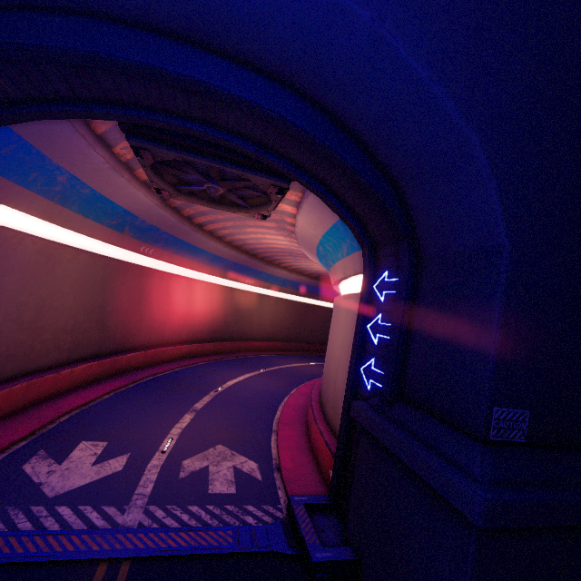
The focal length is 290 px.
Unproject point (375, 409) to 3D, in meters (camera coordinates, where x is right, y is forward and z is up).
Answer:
(2.35, 8.04, -3.30)

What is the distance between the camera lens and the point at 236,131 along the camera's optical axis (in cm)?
882

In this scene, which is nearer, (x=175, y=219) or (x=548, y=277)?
(x=548, y=277)

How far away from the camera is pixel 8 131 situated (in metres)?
8.66

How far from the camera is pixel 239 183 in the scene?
11.6 m

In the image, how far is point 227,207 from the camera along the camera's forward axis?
14.9m

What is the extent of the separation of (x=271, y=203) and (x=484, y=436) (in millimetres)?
10791

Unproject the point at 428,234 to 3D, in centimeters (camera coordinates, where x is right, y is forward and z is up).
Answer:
(358, 756, 145)

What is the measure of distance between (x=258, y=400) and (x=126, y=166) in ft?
50.9

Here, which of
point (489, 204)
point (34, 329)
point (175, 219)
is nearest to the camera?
point (489, 204)

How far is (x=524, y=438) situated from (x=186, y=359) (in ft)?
86.6

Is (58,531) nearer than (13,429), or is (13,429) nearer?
(58,531)

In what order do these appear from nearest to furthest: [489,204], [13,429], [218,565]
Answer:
[489,204] < [218,565] < [13,429]

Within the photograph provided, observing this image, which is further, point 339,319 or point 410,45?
point 339,319

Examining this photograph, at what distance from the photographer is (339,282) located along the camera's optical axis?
1783 cm

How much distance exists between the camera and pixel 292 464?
1218 centimetres

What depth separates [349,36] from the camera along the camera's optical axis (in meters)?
5.46

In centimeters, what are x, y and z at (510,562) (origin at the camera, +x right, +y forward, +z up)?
(381, 502, -470)

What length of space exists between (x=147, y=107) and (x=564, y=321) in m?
11.6

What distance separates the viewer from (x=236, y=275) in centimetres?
3372

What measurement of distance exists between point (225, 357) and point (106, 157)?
23.5 metres

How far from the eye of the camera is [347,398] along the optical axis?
32.8 ft

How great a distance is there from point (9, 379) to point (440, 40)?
18622 millimetres
